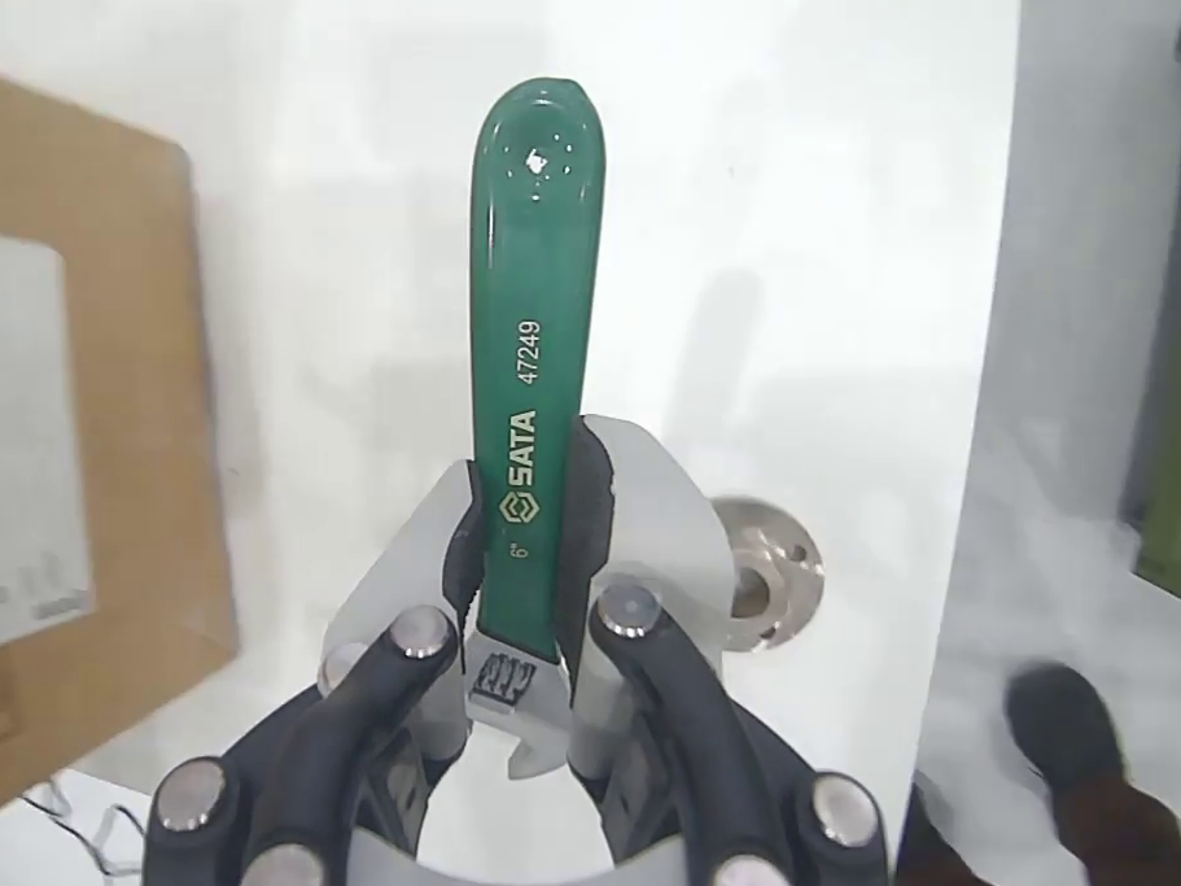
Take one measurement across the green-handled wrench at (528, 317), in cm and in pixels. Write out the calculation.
Actual span: about 12.9 cm
Opposite edges: (499, 724), (545, 80)
Span in pixels = sqrt((545 - 499)^2 + (724 - 80)^2) = 646 px
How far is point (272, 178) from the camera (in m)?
0.254
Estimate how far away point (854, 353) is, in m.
0.205
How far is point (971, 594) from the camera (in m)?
0.760
